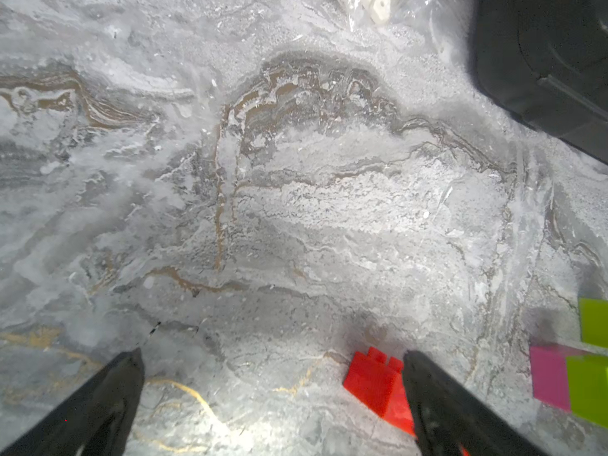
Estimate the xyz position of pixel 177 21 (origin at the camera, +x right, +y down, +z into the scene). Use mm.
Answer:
(-67, -102, 134)

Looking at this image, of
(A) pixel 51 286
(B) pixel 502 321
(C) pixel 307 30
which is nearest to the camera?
(A) pixel 51 286

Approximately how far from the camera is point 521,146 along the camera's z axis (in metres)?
0.236

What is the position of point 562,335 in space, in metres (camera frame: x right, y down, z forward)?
(0.188, 0.073, 0.233)

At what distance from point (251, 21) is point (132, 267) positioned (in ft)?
0.462

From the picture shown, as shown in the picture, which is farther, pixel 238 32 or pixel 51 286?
pixel 238 32

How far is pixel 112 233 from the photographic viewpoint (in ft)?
0.381

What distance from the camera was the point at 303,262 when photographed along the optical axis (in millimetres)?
153

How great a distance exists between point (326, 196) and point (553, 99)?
0.164m

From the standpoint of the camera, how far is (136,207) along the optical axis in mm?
121

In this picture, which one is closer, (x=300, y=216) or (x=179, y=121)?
(x=179, y=121)

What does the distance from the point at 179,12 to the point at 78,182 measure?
0.322 ft

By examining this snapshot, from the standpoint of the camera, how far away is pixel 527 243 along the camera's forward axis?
0.745 feet

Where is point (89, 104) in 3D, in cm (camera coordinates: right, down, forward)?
(-10.0, -5.4, 11.5)

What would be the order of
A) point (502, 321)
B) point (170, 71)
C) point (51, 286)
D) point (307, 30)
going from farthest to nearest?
point (502, 321)
point (307, 30)
point (170, 71)
point (51, 286)

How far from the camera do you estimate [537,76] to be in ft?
0.603

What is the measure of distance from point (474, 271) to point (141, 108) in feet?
0.734

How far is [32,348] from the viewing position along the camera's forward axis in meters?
0.102

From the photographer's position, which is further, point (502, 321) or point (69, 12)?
point (502, 321)

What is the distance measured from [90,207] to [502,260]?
256 mm

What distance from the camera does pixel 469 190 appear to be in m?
0.208

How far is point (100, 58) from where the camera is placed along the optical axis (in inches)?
4.66

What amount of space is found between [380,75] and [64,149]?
18.4 centimetres
